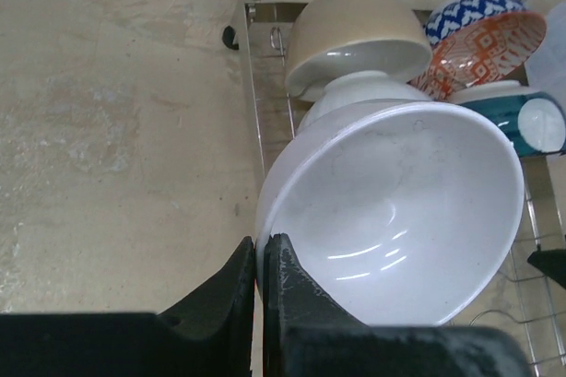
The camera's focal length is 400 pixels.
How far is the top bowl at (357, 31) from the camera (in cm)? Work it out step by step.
True span ≈ 9.5 cm
Edges: (287, 51), (419, 23)
Apparent span = √((419 - 287)² + (51 - 23)²) = 135 px
Depth = focal length · true span / apparent span = 400 · 9.5 / 135 = 28.1 cm
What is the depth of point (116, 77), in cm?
33.9
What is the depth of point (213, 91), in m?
0.365
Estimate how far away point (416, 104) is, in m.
0.132
